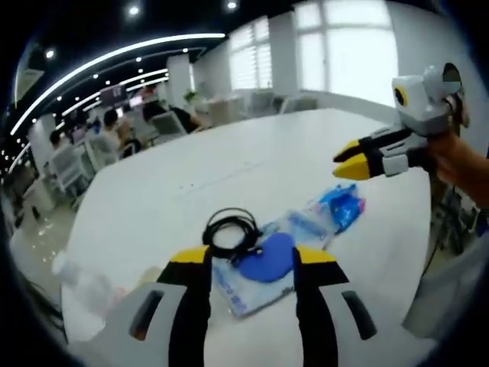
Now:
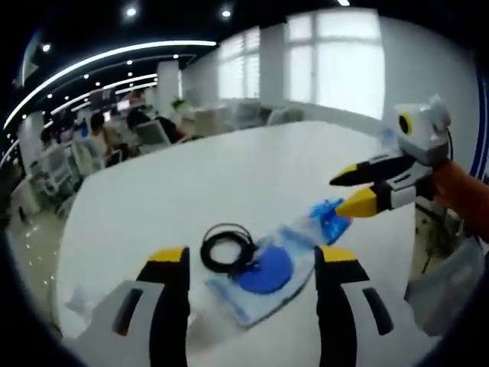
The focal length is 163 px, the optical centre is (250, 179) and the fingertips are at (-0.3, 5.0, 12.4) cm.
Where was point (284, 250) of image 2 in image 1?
[290, 236]
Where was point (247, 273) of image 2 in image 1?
[249, 259]
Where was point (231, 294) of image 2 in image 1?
[230, 281]
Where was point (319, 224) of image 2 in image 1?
[329, 210]
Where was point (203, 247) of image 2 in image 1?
[206, 232]
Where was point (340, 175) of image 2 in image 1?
[343, 151]
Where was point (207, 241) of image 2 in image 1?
[211, 226]
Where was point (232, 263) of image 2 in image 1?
[233, 248]
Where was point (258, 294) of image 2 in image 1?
[258, 282]
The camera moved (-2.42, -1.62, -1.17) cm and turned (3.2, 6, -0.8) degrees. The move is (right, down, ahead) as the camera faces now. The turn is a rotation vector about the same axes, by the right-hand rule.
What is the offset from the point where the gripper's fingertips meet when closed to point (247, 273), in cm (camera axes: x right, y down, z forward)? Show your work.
In image 1: (249, 259)
Lens distortion: large, but it mostly cancels out here
Corrected for the turn = (249, 259) rotated by (-3.2, -6, 0.8) degrees = (230, 271)
Disparity in x = 230 - 247 = -17 px
Pixels from centre = 230 - 250 = -20 px
Depth = (focal length * move right - pixels from centre * move ahead) / disparity = (163 * (-2.42) - (-20) * (-1.17)) / (-17) = (-394.46 - 23.4) / (-17) = -417.86 / (-17) = 24.6 cm
Right of the camera ~ -0.5 cm
Down from the camera ~ 16.1 cm
From the fingertips = (right, down, depth) - fingertips = (-0.5, 16.1, 24.6) - (-0.3, 5.0, 12.4) = (-0.2, 11.1, 12.2) cm
Would the fingertips close on that exact spot? no
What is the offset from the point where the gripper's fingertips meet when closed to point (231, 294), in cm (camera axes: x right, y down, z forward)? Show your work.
In image 1: (230, 281)
Lens distortion: large, but it mostly cancels out here
Corrected for the turn = (230, 281) rotated by (-3.2, -6, 0.8) degrees = (210, 296)
Disparity in x = 210 - 231 = -21 px
Pixels from centre = 210 - 250 = -40 px
Depth = (focal length * move right - pixels from centre * move ahead) / disparity = (163 * (-2.42) - (-40) * (-1.17)) / (-21) = (-394.46 - 46.8) / (-21) = -441.26 / (-21) = 21.0 cm
Right of the camera ~ -3.0 cm
Down from the camera ~ 18.3 cm
From the fingertips = (right, down, depth) - fingertips = (-3.0, 18.3, 21.0) - (-0.3, 5.0, 12.4) = (-2.7, 13.3, 8.6) cm
Would the fingertips close on that exact spot? no
